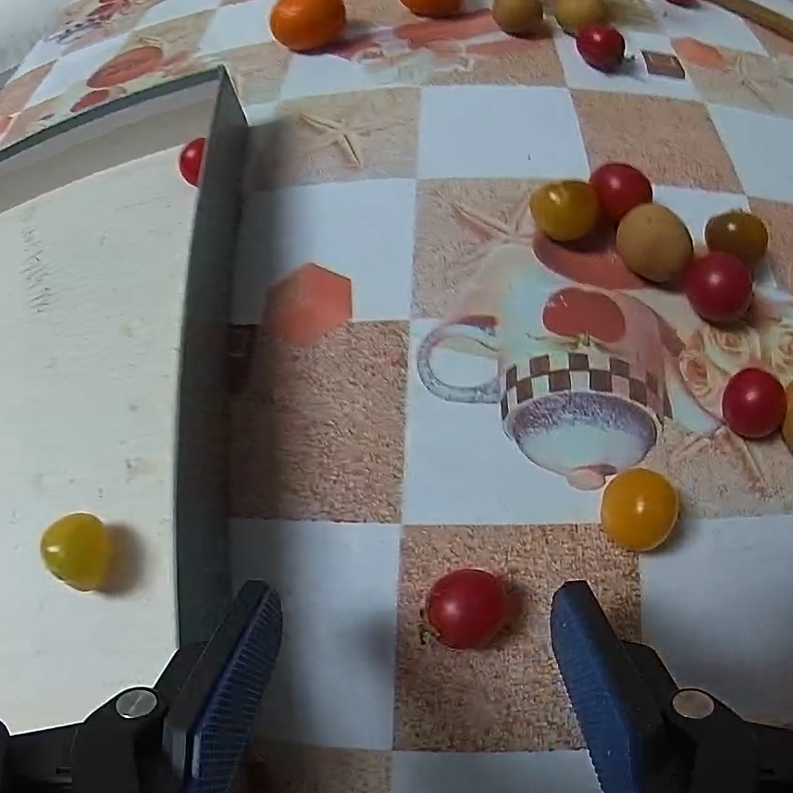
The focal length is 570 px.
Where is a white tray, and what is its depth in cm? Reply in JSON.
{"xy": [68, 269], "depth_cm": 19.5}
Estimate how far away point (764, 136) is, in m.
0.197
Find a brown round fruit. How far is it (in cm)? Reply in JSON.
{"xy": [514, 10], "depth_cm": 21.4}
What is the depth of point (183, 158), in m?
0.190
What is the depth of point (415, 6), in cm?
23.4
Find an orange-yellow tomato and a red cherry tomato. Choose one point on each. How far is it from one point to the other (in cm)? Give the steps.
Orange-yellow tomato: pixel (638, 503), depth ≈ 13.4 cm
Red cherry tomato: pixel (468, 599), depth ≈ 13.0 cm
Difference across the image ≈ 4.8 cm
Depth difference = 13.4 - 13.0 = 0.4 cm
Total distance = √(difference across the image² + depth difference²) = √(4.8² + 0.4²) = 4.8 cm
